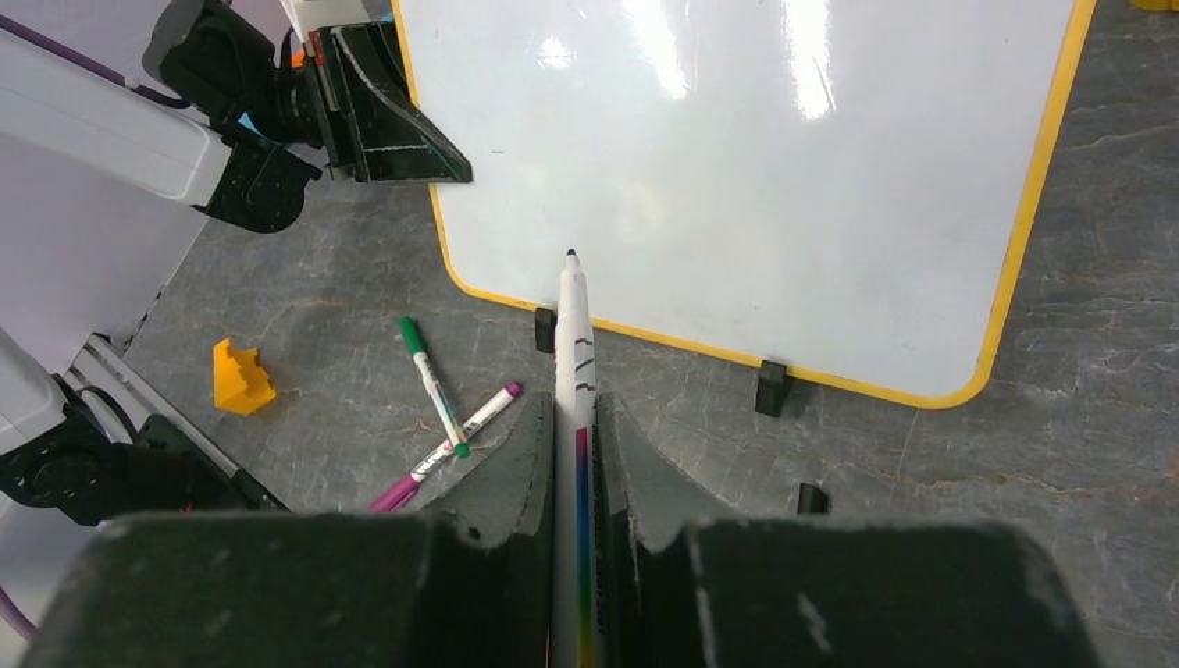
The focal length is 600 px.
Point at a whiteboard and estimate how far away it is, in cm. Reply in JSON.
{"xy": [779, 153], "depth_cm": 28.1}
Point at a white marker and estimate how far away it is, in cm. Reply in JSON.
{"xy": [574, 633], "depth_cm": 9.2}
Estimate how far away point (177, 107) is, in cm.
41.0
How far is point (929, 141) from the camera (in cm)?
24.6
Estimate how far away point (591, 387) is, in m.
0.138
